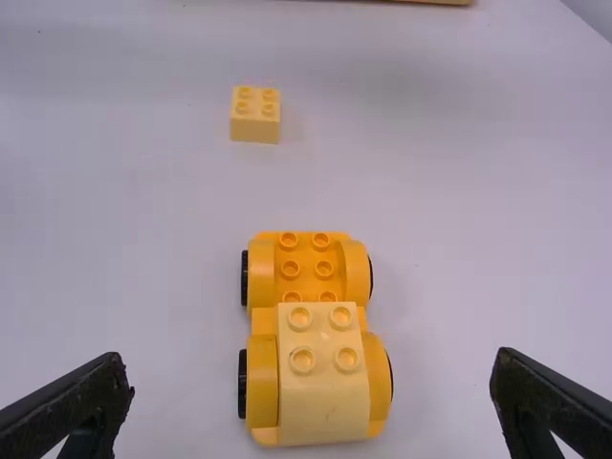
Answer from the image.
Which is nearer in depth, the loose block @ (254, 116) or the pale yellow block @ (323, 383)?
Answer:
the pale yellow block
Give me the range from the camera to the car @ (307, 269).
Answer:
roughly 7.1 inches
